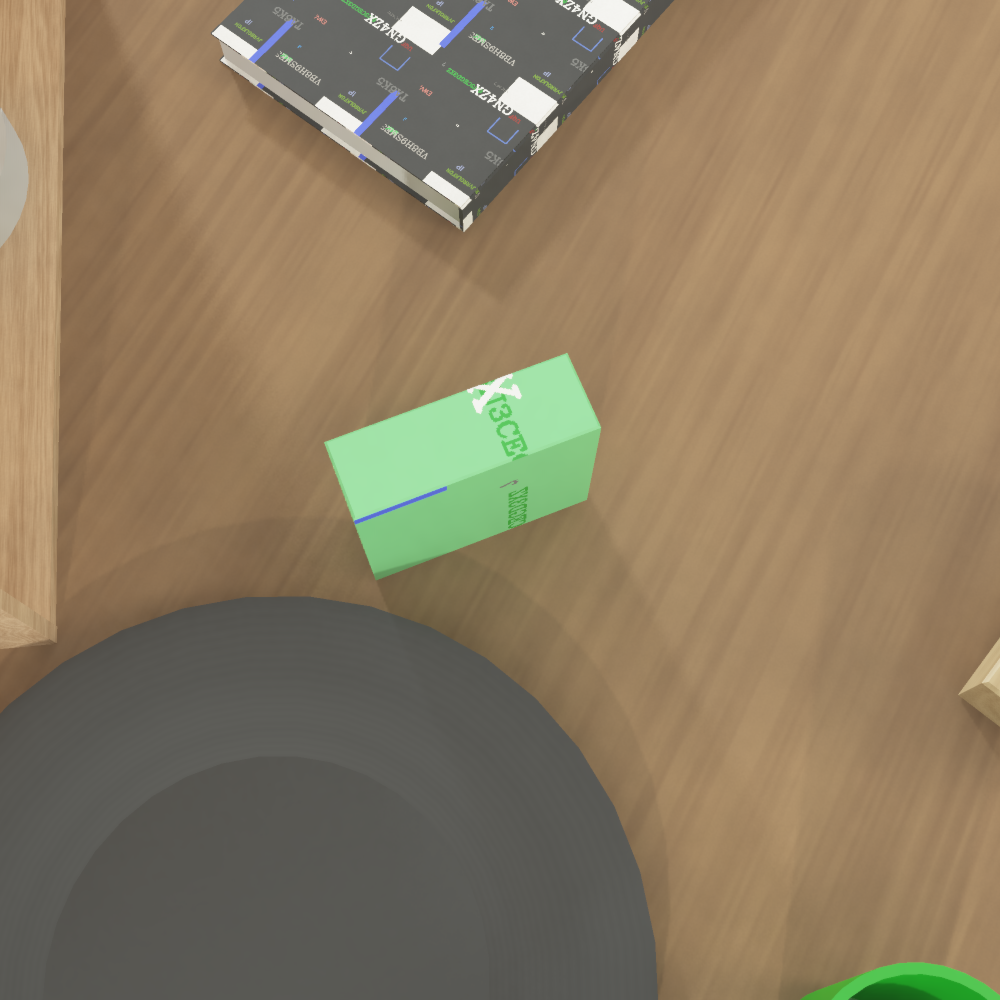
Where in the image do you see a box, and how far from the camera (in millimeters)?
[468, 465], 400 millimeters

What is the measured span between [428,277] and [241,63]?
0.13 m

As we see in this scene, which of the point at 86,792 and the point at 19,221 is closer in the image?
the point at 86,792

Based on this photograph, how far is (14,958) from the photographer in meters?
0.42

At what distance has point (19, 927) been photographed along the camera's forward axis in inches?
16.54

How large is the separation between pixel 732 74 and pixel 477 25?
0.11 meters

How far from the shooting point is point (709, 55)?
53.8cm

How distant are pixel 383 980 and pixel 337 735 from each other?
0.269ft

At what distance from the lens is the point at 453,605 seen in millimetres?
462

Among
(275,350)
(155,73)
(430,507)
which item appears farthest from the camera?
(155,73)

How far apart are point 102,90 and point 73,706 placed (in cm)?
26.3

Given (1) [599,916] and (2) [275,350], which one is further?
(2) [275,350]

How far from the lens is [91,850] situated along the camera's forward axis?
43.1 cm

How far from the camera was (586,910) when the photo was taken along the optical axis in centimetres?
41.6

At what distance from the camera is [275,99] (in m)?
0.53

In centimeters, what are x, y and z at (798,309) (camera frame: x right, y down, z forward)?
(11.8, -7.5, 50.0)

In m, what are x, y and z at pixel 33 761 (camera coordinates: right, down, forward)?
(-0.159, 0.089, 0.431)

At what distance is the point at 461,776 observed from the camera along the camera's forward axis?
43.3 cm
